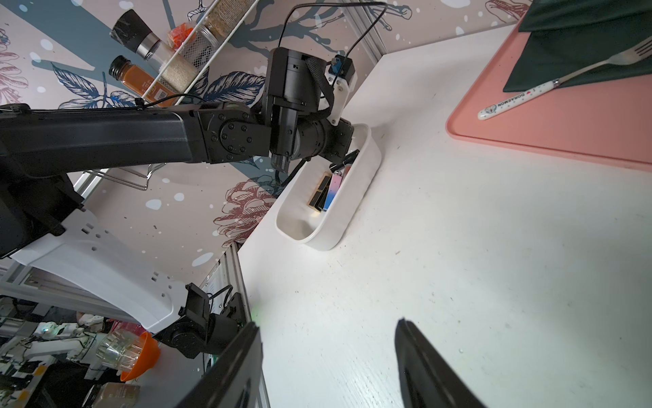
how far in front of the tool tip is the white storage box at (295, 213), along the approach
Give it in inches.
15.1 inches
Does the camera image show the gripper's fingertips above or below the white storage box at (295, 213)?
below
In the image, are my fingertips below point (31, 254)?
yes
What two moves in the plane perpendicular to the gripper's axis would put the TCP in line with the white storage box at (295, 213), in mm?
left by 74 millimetres / down by 162 millimetres
